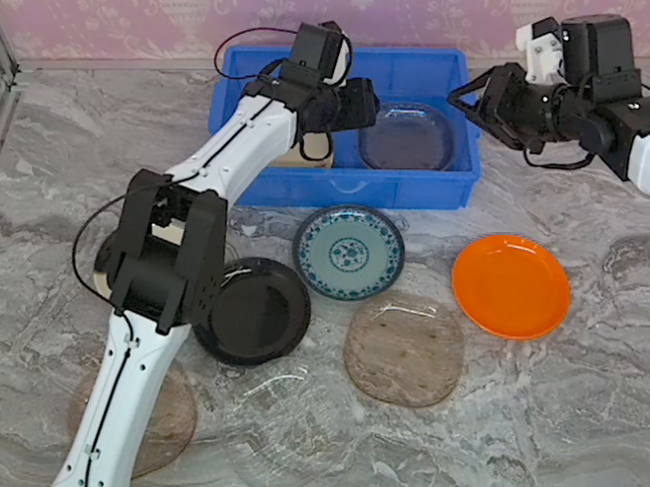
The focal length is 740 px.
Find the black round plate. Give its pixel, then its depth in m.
(241, 319), 0.946 m
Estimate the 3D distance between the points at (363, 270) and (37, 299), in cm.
43.1
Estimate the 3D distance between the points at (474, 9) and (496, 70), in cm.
39.5
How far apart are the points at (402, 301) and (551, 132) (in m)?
0.316
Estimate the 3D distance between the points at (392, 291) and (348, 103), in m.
0.254
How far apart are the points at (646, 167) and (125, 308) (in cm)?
47.6
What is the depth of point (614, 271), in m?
0.993
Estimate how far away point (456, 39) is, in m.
1.236
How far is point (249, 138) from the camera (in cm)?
75.3
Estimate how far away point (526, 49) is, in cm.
84.0
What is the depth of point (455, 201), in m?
1.044
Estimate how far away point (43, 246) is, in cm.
102.3
